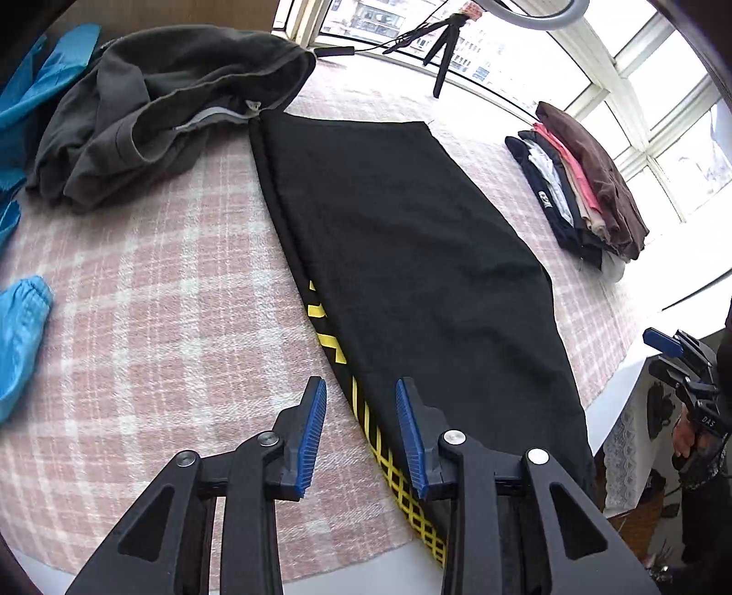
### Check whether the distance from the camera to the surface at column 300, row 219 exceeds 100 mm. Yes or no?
yes

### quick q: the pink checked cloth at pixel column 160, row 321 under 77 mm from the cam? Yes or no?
no

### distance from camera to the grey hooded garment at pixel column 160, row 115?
130 mm

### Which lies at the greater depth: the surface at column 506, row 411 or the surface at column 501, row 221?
the surface at column 501, row 221

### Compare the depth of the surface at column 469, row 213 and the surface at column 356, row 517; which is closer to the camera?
the surface at column 356, row 517

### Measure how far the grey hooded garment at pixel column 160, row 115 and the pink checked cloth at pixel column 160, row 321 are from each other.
154 mm

